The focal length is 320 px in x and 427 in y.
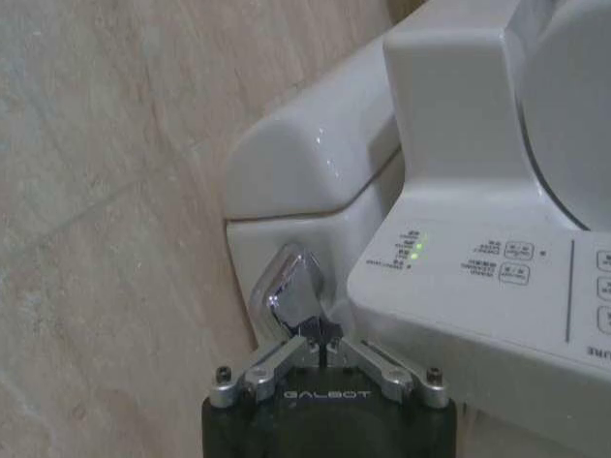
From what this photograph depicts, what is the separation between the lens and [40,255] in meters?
0.24

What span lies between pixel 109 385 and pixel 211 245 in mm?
136

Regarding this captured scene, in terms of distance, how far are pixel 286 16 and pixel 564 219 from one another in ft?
1.36

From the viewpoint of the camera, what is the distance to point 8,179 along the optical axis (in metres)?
0.24

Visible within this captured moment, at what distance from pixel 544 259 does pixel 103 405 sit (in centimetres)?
33.1

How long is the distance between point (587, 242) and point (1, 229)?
0.37 meters

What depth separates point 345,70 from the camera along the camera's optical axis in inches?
12.27

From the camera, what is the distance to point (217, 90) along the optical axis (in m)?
0.37

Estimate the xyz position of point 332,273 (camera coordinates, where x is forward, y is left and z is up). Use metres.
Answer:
(0.251, -0.022, -0.027)

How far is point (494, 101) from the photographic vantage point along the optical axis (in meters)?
0.17

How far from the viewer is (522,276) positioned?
0.482 ft

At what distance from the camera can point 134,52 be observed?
12.10 inches

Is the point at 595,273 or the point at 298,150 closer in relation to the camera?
the point at 595,273

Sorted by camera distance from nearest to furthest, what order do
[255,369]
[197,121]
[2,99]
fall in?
[255,369] → [2,99] → [197,121]

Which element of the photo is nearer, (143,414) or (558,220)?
(558,220)

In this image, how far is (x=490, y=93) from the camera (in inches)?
6.57

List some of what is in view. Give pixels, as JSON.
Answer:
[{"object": "chrome flush lever", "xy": [290, 291]}]

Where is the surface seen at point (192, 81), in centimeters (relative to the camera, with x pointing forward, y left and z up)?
(35.0, 12.7, 12.3)
